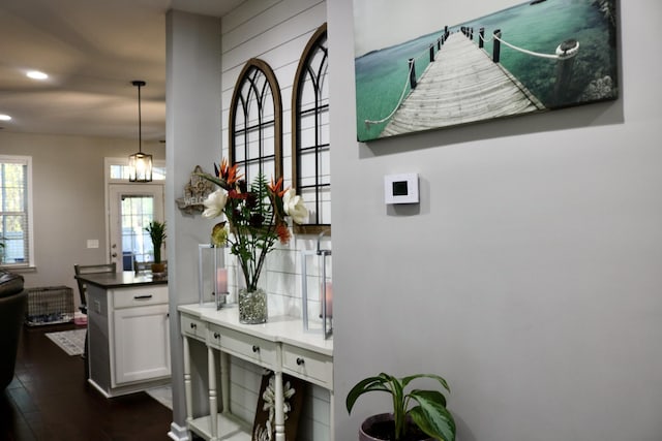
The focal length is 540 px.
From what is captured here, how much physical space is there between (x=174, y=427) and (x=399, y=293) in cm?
234

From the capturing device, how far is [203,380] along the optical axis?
3.44 metres

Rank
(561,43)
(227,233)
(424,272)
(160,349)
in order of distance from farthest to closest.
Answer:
(160,349)
(227,233)
(424,272)
(561,43)

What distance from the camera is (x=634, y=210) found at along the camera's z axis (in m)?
1.24

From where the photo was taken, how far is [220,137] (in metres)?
3.57

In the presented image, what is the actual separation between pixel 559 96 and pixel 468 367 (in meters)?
0.79

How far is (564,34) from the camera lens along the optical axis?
4.27ft

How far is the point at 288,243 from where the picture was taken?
9.51 ft

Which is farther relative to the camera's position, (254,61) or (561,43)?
(254,61)

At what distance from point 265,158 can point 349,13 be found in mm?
1352

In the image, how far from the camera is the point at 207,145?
3.53 m

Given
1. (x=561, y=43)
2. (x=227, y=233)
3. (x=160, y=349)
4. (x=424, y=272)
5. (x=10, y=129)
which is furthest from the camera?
(x=10, y=129)

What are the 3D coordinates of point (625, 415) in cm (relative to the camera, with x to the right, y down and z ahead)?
(69, 46, 125)

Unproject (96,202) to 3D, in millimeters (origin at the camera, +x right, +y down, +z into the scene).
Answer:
(-3607, -271, 8281)

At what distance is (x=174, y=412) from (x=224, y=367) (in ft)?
1.53

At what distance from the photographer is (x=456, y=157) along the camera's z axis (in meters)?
1.60

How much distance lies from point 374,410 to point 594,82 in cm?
122

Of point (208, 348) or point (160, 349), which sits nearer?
point (208, 348)

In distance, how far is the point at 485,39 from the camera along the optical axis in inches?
58.1

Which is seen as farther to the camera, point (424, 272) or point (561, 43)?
point (424, 272)

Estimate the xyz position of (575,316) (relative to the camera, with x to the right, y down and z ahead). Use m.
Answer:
(0.61, 0.24, 1.34)

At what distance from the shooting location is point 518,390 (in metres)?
1.45

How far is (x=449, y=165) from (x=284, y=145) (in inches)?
57.8
